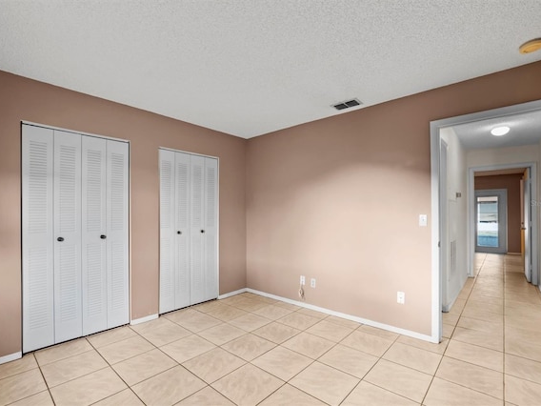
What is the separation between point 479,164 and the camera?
6.03 metres

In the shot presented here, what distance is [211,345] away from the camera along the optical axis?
2808 millimetres

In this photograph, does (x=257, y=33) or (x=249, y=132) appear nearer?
(x=257, y=33)

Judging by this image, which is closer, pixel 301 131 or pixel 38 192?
pixel 38 192

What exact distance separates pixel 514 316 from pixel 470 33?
341 cm

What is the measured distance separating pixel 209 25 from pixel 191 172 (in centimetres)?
231

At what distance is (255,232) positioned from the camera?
463 cm

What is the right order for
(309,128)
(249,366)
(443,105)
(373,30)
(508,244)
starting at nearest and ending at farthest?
(373,30)
(249,366)
(443,105)
(309,128)
(508,244)

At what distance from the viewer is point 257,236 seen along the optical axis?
4.60m

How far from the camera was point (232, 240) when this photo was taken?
14.9ft

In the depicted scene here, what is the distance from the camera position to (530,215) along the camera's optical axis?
17.7 ft

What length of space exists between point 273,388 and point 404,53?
2.77 metres

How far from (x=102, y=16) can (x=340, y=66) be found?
5.92ft

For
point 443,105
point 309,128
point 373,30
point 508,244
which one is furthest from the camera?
point 508,244

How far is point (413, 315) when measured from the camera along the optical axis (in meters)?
3.04

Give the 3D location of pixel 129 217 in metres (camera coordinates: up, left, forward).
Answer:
(-0.17, 1.66, 3.29)

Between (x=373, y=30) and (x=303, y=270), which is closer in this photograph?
(x=373, y=30)

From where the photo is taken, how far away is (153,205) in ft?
11.5

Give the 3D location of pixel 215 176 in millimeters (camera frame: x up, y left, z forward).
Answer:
(396, 832, 4276)

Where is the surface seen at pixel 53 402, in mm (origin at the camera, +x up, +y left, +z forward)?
(-1398, 1520, 1941)

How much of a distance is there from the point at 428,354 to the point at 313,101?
2768 millimetres

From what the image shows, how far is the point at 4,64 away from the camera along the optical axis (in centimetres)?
232

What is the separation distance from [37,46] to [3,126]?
88 cm
